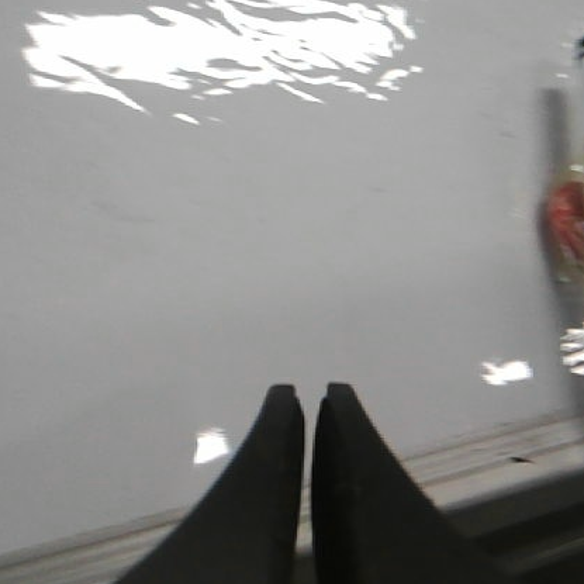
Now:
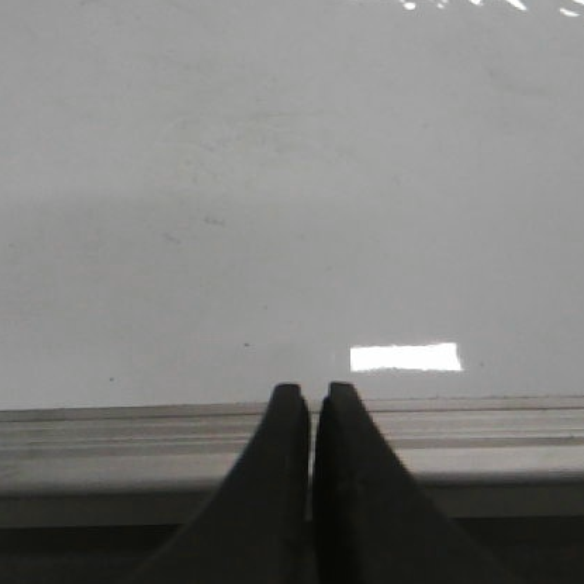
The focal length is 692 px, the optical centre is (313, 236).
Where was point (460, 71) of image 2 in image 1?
[69, 205]
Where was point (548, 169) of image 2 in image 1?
[161, 288]
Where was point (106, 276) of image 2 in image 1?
out of view
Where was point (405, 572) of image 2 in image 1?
on the gripper
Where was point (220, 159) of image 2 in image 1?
out of view
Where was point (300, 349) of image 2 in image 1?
out of view
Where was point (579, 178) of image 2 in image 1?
[190, 292]
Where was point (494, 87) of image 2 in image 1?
[104, 218]
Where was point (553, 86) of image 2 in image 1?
[159, 212]
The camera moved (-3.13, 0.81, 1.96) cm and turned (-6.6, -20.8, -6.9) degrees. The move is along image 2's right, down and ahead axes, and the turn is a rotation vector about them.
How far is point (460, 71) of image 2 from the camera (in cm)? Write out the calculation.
In image 1: (69, 205)
Lens distortion: small
Without the rotation = (69, 205) rotated by (6.6, 20.8, 6.9) degrees = (338, 115)
Shift in x = 338 − 460 = -122 px
Pixels from centre = 338 − 313 = 25 px
Depth = (focal length × move right − pixels from centre × move ahead) / shift = (692 × (-3.13) − 25 × 1.96) / (-122) = (-2165.96 − 49) / (-122) = -2214.96 / (-122) = 18.2 cm
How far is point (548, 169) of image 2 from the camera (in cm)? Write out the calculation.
In image 1: (161, 288)
Lens distortion: small
Without the rotation = (161, 288) rotated by (6.6, 20.8, 6.9) degrees = (415, 204)
Shift in x = 415 − 548 = -133 px
Pixels from centre = 415 − 313 = 102 px
Depth = (focal length × move right − pixels from centre × move ahead) / shift = (692 × (-3.13) − 102 × 1.96) / (-133) = (-2165.96 − 199.92) / (-133) = -2365.88 / (-133) = 17.8 cm
